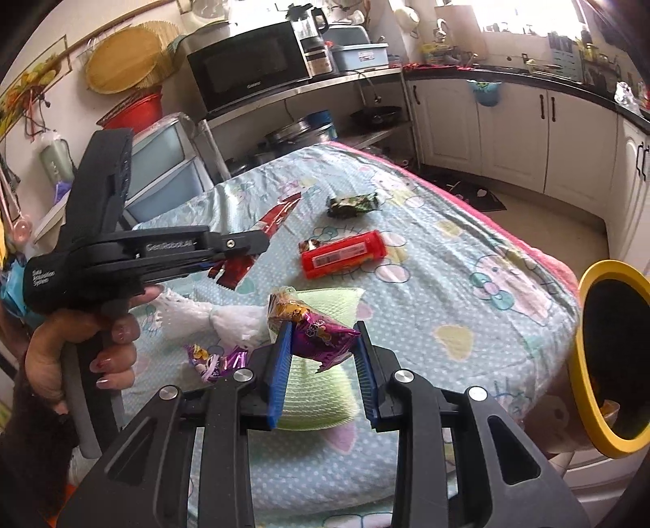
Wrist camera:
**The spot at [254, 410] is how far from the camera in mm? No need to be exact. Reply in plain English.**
It's about 66 mm away.

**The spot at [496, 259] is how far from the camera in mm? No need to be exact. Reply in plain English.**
It's about 216 mm away.

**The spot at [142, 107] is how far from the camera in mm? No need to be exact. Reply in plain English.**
It's about 550 mm away.

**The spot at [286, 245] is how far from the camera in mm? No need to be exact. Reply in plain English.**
It's about 344 mm away.

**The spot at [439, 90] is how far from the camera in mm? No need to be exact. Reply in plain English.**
It's about 1029 mm away.

